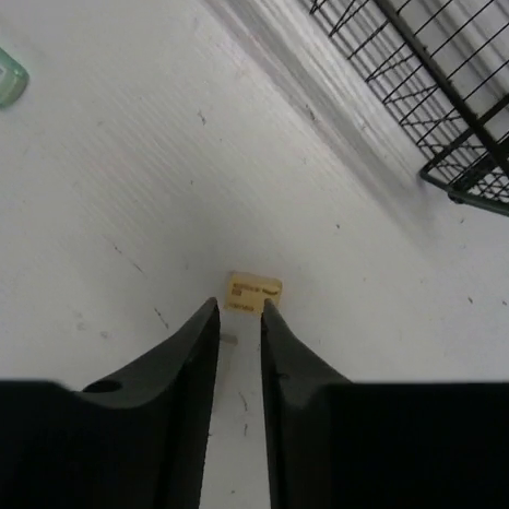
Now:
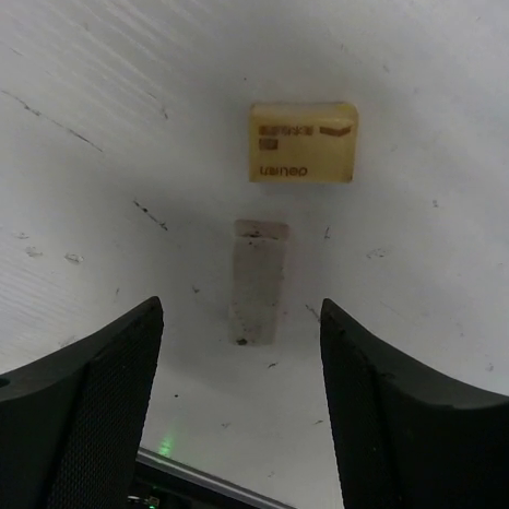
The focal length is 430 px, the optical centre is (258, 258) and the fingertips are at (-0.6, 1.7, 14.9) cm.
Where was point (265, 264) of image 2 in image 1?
[221, 357]
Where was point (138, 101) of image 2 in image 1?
[174, 258]
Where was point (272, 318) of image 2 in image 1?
[219, 395]
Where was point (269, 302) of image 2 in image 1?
[218, 382]
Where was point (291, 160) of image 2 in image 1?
[246, 302]
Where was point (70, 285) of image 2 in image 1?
[94, 352]
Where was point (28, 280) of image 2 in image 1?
[69, 344]
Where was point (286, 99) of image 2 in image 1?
[249, 273]
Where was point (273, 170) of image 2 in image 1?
[236, 306]
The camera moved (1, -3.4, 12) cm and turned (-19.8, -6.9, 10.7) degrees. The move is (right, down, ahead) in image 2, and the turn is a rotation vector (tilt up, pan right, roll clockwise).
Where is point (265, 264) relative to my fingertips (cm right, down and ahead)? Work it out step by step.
Match in image 1: (221, 357)
Lens distortion: small
With the camera's turn undone = (221, 357) rotated by (19.8, 6.9, -10.7) degrees = (278, 207)
Parallax in y = 207 - 264 = -57 px
Pixels from centre = 207 - 258 = -51 px
Depth = (focal length * move down - pixels from centre * move ahead) / parallax = (430 * (-3.4) - (-51) * 12) / (-57) = (-1462 - (-612)) / (-57) = -850 / (-57) = 14.9 cm
Right of the camera = (x - centre x) * depth / focal length = (265 - 258) * 14.9 / 430 = 0.2 cm
Down from the camera = (y - centre y) * depth / focal length = (264 - 258) * 14.9 / 430 = 0.2 cm
Offset = (right, down, depth) - fingertips = (0.2, 0.2, 14.9) - (-0.6, 1.7, 14.9) = (0.8, -1.5, 0.0) cm
Would closing now pinch that exact spot? maybe
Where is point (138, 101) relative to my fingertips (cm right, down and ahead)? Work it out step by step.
Match in image 1: (174, 258)
Lens distortion: small
With the camera's turn undone = (174, 258) rotated by (19.8, 6.9, -10.7) degrees = (211, 117)
Parallax in x = 211 - 138 = 73 px
Pixels from centre = 211 - 258 = -47 px
Depth = (focal length * move right - pixels from centre * move ahead) / parallax = (430 * 1 - (-47) * 12) / 73 = (430 - (-564)) / 73 = 994 / 73 = 13.6 cm
Right of the camera = (x - centre x) * depth / focal length = (138 - 258) * 13.6 / 430 = -3.8 cm
Down from the camera = (y - centre y) * depth / focal length = (101 - 258) * 13.6 / 430 = -5.0 cm
Offset = (right, down, depth) - fingertips = (-3.8, -5.0, 13.6) - (-0.6, 1.7, 14.9) = (-3.2, -6.7, -1.3) cm
Would closing now pinch that exact spot? no
